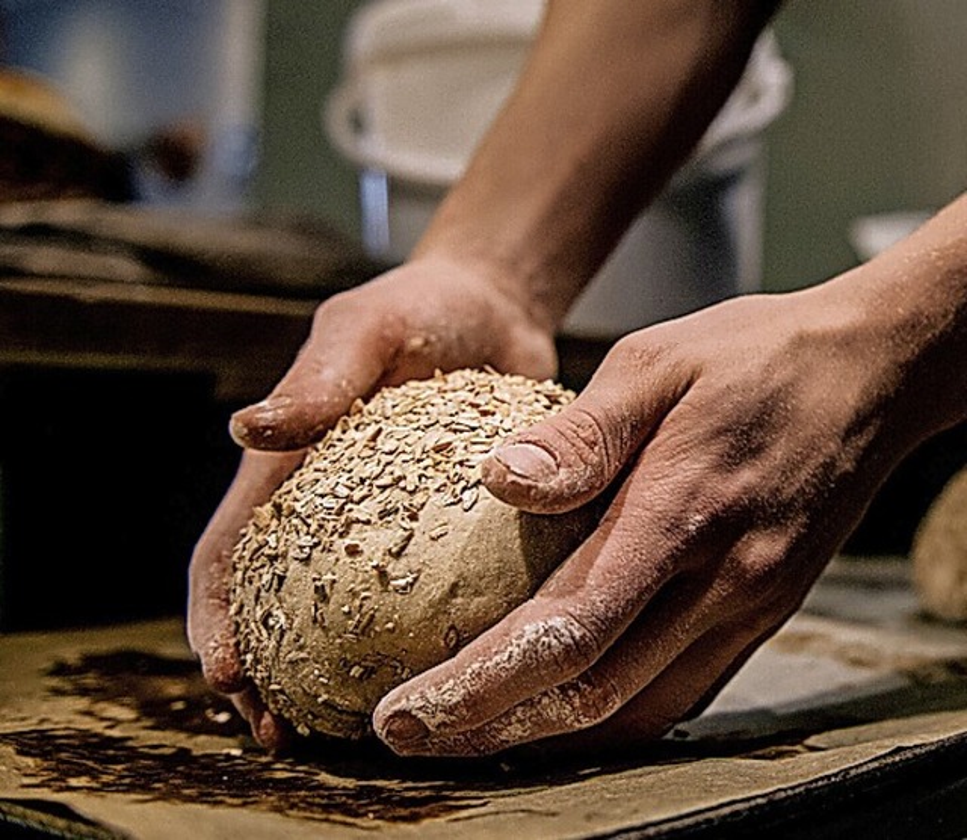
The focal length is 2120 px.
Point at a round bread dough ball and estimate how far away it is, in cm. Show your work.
Position in the image: (392, 549)
Endpoints: (265, 700), (534, 382)
Apparent span = sqrt((534 - 265)^2 + (700 - 382)^2) = 417 px
Physical span ≈ 13.0 cm
Distance from the camera = focal length * physical span / apparent span = 2120 * 13.0 / 417 = 66.1 cm
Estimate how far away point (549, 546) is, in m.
0.648
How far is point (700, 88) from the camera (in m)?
0.865
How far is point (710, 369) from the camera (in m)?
0.642
